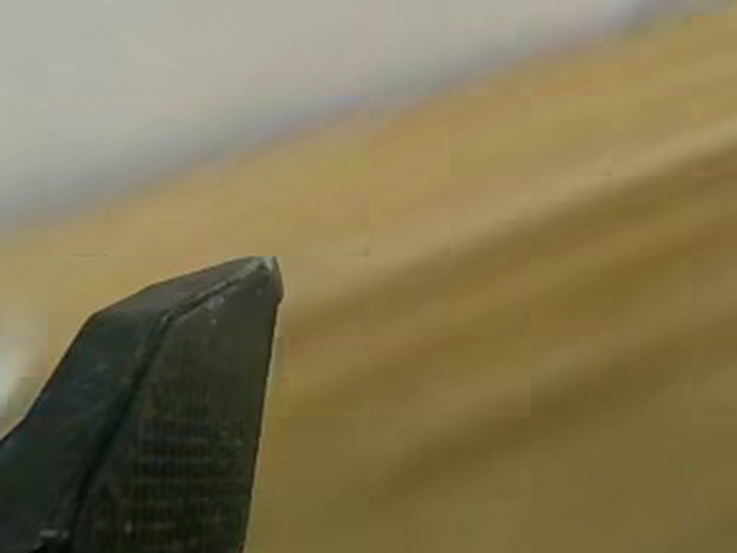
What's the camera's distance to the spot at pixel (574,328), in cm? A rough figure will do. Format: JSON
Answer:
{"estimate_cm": 25}
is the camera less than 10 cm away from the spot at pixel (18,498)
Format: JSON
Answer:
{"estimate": true}
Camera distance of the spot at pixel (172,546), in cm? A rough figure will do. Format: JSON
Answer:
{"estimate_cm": 8}
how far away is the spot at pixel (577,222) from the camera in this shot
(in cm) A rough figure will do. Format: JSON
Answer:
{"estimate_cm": 27}
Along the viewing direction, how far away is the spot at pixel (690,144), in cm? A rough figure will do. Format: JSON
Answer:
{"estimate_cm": 29}
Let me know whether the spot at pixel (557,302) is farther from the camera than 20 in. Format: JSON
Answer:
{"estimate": false}
